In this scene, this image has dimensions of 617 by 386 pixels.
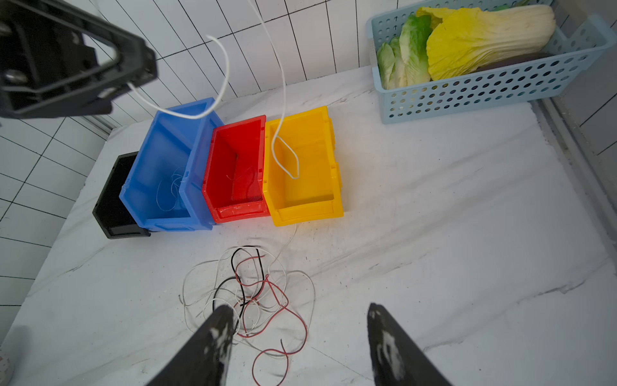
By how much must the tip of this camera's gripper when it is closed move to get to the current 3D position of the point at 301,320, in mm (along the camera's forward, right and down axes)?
(231, 2, 129)

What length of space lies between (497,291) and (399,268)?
0.375 ft

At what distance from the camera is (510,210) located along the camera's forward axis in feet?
0.999

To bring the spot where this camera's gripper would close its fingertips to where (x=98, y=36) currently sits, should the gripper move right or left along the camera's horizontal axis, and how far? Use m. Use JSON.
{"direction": "left", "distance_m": 0.116}

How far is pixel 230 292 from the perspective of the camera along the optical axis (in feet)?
1.235

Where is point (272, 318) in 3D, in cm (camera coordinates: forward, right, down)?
(34.0, -4.3, 18.4)

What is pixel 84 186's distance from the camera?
66.4 cm

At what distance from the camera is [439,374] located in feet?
0.200

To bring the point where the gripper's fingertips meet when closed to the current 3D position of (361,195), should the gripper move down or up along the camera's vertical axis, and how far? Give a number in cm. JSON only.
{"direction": "up", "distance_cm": 4.7}

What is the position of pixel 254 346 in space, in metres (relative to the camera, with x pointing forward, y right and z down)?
(0.331, -0.069, 0.219)

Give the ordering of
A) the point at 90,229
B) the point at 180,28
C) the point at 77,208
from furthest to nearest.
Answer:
1. the point at 77,208
2. the point at 90,229
3. the point at 180,28

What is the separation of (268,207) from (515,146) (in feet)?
1.314

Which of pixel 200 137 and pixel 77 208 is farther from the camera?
pixel 77 208

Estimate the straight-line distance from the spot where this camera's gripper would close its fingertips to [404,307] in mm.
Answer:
264

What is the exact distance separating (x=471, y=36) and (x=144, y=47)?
0.454 metres

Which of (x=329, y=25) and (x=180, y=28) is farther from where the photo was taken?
(x=180, y=28)

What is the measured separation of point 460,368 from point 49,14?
17.80 inches

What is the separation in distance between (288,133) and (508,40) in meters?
0.382

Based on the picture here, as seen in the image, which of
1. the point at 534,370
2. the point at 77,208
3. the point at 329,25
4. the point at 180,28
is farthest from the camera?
the point at 77,208

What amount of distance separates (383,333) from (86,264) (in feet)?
2.316

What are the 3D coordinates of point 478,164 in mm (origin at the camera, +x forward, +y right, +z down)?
(343, 285, -43)

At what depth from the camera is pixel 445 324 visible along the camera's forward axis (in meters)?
0.275

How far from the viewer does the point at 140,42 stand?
0.416 feet

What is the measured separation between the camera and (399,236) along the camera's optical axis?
0.334 metres

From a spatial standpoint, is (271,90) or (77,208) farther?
(77,208)

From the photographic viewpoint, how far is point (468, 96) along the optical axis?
0.352m

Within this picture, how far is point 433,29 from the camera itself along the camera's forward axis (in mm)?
367
